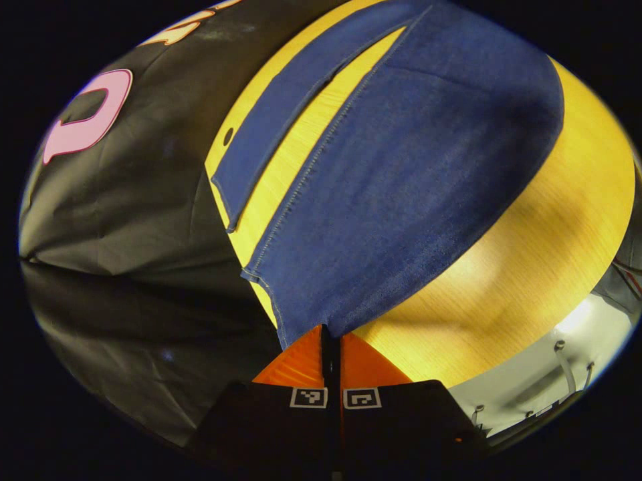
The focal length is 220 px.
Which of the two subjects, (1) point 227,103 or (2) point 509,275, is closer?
(2) point 509,275

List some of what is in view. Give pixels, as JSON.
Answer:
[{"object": "yellow wooden table", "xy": [541, 254]}]

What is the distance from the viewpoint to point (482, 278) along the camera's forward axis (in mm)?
102

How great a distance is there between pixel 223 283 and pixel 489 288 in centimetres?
66.8

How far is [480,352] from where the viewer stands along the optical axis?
0.308 ft

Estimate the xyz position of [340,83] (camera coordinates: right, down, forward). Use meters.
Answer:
(0.019, -0.214, 0.189)

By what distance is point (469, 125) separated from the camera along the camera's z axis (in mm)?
91

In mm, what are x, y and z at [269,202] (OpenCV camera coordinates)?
(-67, -56, 268)

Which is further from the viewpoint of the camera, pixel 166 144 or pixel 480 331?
pixel 166 144

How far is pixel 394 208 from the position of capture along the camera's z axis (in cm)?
13.6

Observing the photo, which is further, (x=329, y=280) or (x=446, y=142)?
(x=329, y=280)

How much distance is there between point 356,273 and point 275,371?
100 millimetres

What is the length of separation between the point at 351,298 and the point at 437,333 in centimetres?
7.1

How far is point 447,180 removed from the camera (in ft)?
0.351

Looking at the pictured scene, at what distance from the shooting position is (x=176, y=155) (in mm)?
479

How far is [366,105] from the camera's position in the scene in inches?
5.81

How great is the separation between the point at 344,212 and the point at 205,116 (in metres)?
0.588

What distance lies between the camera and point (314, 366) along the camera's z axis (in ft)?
0.284
